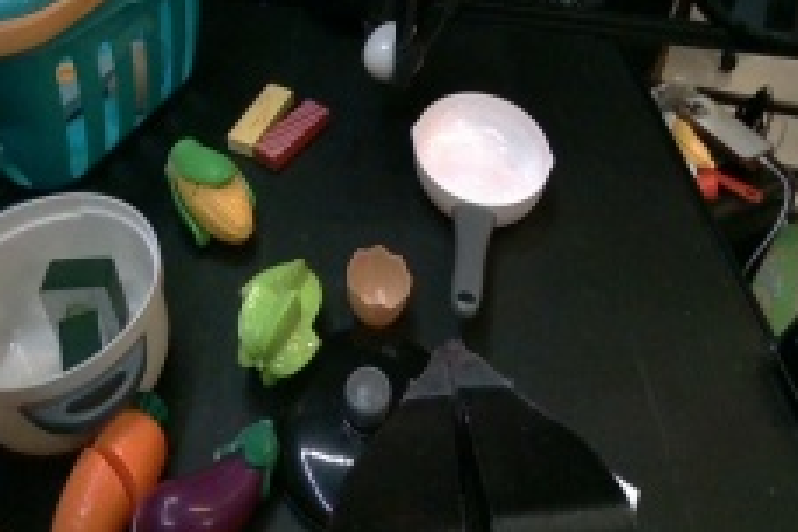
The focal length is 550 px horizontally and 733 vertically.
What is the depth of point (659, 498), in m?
0.326
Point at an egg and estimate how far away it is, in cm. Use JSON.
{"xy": [390, 50], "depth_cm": 43.5}
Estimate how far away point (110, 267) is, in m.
0.326
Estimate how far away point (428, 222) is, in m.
0.441
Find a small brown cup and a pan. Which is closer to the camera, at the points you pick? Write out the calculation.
Small brown cup: pixel (376, 285), depth ≈ 36.4 cm
Pan: pixel (477, 155), depth ≈ 48.3 cm
Depths: 36.4 < 48.3
Answer: small brown cup
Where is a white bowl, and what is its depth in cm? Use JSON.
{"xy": [15, 407], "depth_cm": 25.7}
